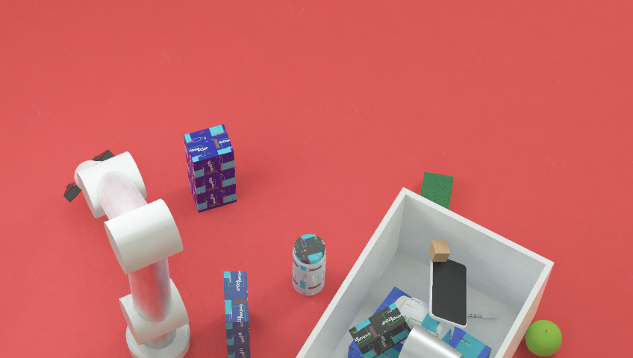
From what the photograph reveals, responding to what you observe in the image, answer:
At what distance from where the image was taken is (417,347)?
2.408m

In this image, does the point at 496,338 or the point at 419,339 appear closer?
the point at 419,339

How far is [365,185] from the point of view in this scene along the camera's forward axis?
9.247ft

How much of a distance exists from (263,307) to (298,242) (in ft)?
0.559

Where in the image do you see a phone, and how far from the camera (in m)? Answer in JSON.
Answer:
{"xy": [448, 293], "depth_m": 2.530}

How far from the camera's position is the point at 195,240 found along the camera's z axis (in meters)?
2.748

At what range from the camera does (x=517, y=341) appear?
2.573 metres

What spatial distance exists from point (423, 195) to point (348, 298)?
1.126 feet

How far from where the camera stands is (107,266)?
271.5 centimetres

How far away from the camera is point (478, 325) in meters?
2.668

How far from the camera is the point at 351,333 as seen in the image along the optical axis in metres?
2.461

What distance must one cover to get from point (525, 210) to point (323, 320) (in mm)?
572

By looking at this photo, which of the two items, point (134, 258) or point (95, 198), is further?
point (95, 198)

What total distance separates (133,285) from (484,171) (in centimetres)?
81.9

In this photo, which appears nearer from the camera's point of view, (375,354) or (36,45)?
(375,354)

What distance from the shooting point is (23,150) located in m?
2.842

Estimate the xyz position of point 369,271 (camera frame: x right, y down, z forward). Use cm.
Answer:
(9.5, 16.8, 258.2)

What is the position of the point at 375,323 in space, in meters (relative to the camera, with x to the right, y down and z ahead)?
(0.101, 0.249, 2.457)
